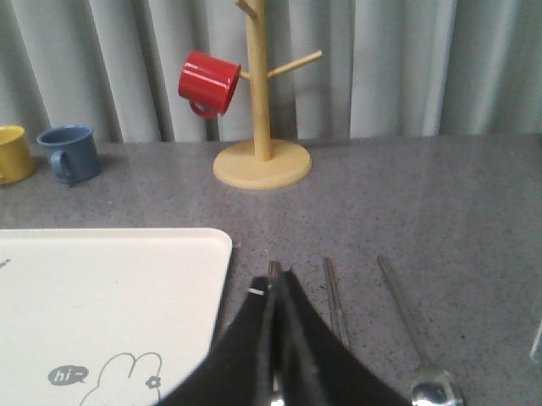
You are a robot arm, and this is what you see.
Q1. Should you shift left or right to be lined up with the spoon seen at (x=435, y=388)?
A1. Right

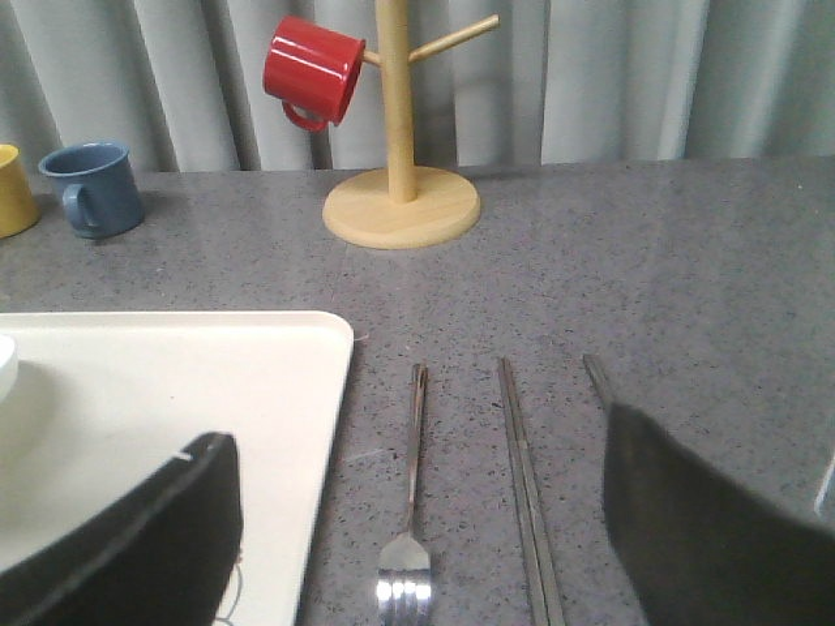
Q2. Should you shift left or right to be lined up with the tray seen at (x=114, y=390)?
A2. Left

